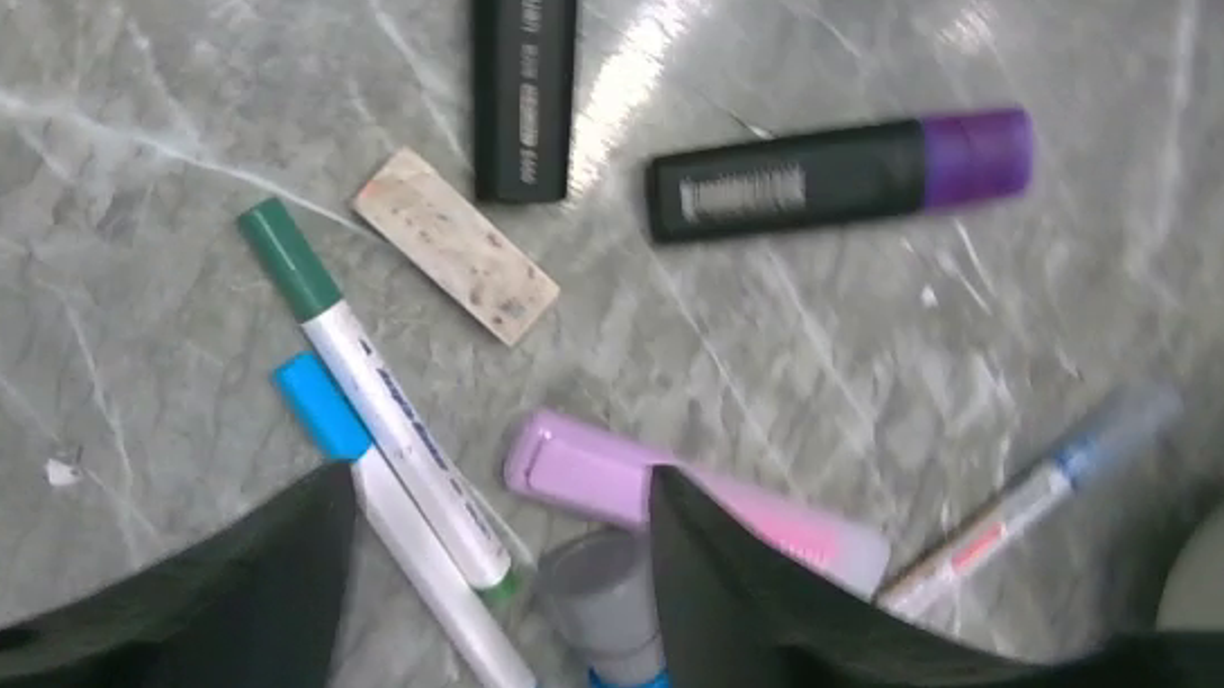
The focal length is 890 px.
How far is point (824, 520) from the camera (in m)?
0.26
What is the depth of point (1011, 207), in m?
0.26
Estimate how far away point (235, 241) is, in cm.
22.2
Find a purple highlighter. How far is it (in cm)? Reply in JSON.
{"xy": [939, 163], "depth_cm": 23.4}
